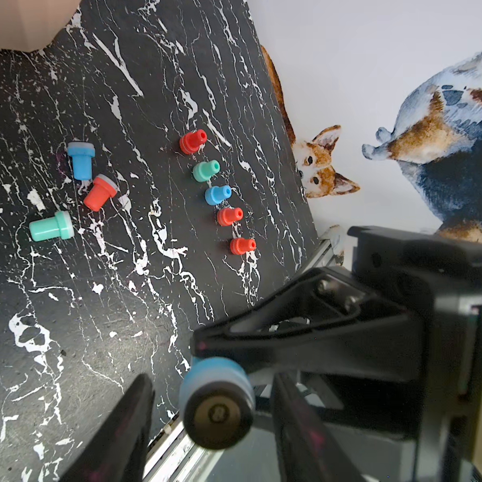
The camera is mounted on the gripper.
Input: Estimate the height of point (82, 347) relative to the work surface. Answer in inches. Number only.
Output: 0.0
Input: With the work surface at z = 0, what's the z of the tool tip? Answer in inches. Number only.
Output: 9.2
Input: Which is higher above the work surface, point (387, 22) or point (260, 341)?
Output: point (260, 341)
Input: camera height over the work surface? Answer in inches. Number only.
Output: 12.2
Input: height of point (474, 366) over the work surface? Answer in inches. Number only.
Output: 11.7
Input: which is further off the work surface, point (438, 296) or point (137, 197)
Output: point (438, 296)
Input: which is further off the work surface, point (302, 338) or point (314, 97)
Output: point (302, 338)
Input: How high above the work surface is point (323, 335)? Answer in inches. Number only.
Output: 10.3
